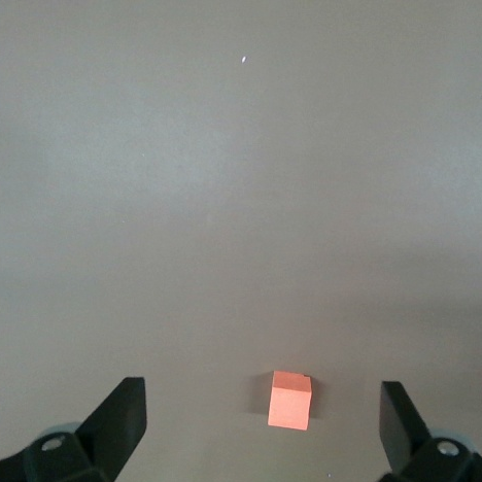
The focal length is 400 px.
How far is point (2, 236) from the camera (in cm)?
62.3
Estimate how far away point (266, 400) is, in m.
0.661
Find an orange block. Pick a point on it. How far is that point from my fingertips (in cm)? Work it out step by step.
Where the fingertips would meet: at (263, 402), depth ≈ 16.4 cm
Orange block: at (290, 386), depth ≈ 61.0 cm
Forward = object depth - fingertip depth = 61.0 - 16.4 = 44.6 cm
Right of the fingertips ≈ 1.4 cm
Down from the fingertips ≈ 14.4 cm
Straight-line distance = √(forward² + right² + down²) = √(44.6² + 1.4² + 14.4²) = 46.9 cm
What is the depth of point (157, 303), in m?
0.639
